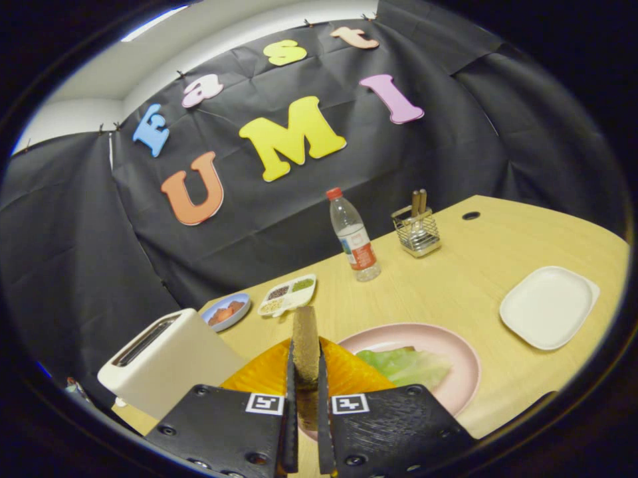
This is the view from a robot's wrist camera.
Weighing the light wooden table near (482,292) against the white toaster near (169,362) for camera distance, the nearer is the white toaster.
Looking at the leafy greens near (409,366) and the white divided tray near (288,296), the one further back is the white divided tray.
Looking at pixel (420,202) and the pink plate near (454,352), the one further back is pixel (420,202).
